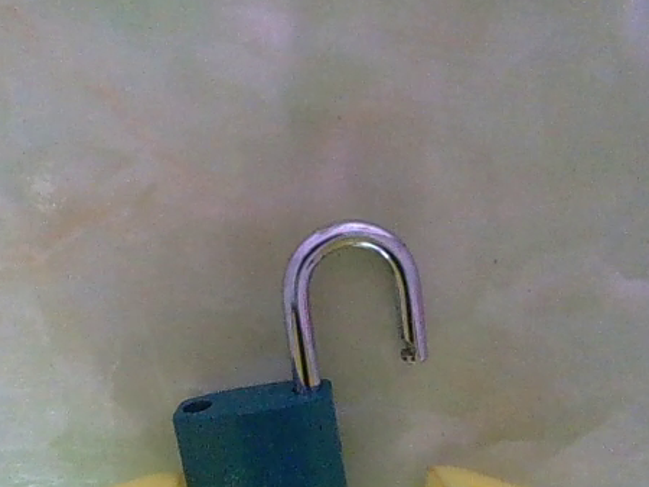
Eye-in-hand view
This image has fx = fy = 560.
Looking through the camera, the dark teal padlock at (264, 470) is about 8 cm away.
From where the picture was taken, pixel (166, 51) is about 8 cm away.
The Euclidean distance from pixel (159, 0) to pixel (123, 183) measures 3 cm.
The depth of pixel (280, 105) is 9 cm.
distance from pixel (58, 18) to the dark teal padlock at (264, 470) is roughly 7 cm
